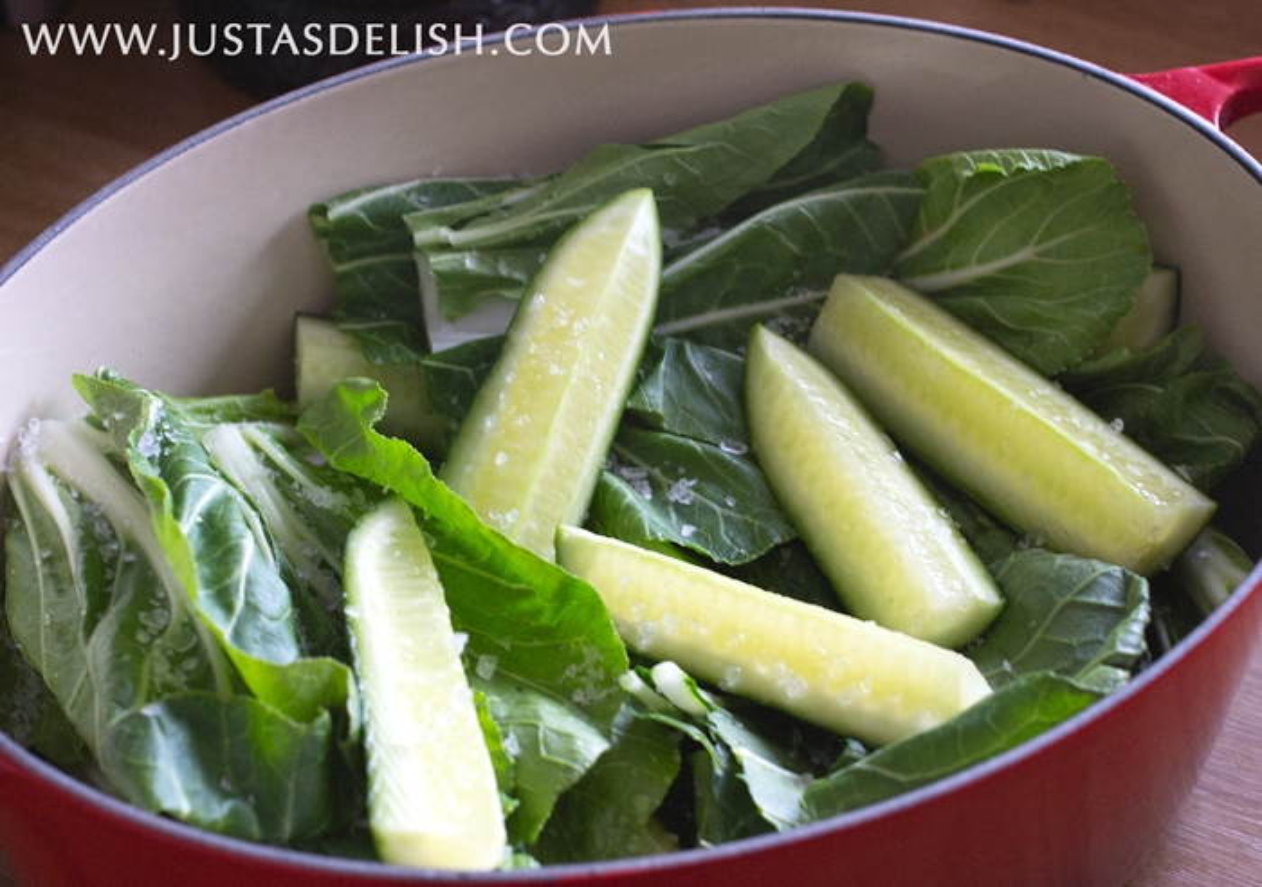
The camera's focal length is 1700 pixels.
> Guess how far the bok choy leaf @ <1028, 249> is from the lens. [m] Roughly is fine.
0.45 m
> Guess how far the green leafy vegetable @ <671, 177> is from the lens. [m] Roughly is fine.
0.46 m
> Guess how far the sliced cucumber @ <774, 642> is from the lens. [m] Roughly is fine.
0.37 m
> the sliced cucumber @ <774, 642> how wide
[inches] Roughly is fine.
1 in
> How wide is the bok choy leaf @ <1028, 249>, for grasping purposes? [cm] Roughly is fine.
6 cm
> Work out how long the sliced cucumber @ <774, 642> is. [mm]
94 mm
